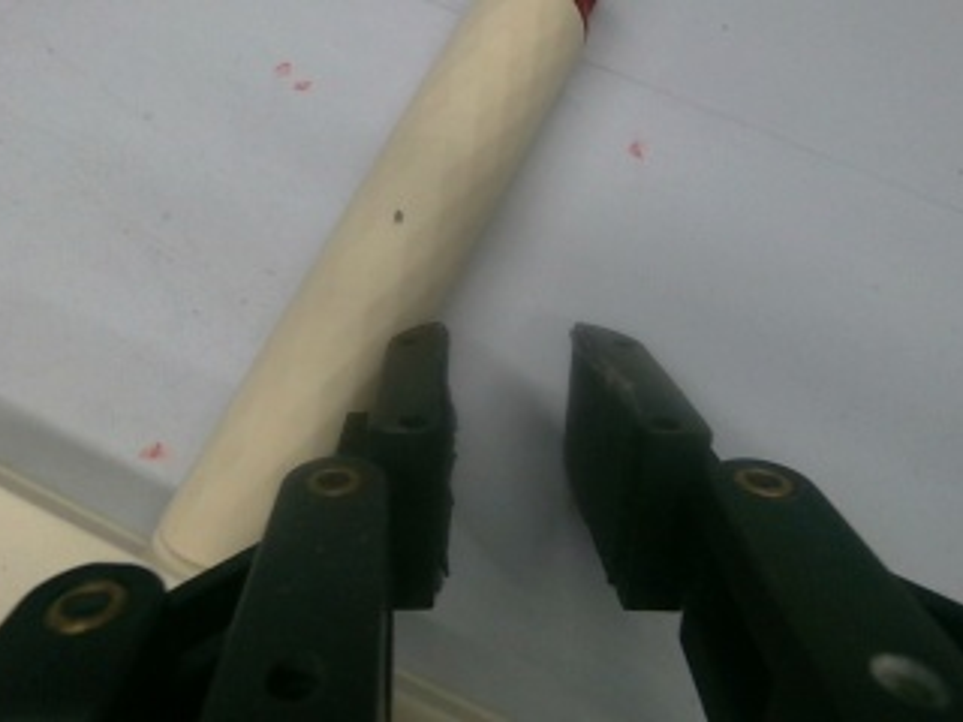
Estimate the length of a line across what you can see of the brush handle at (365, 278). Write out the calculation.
Real size ≈ 2.2 cm
Edges: (322, 252), (431, 317)
Size in pixels = √((431 - 322)² + (317 - 252)²) = 127 px
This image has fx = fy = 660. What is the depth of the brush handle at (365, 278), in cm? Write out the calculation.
Depth = focal length · real size / size in pixels = 660 · 2.2 / 127 = 11.4 cm
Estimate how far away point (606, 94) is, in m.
0.141
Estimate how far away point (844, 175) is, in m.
0.137
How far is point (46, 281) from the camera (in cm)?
12.0
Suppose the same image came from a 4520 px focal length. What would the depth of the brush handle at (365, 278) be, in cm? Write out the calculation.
Depth = focal length · real size / size in pixels = 4520 · 2.2 / 127 = 78.3 cm
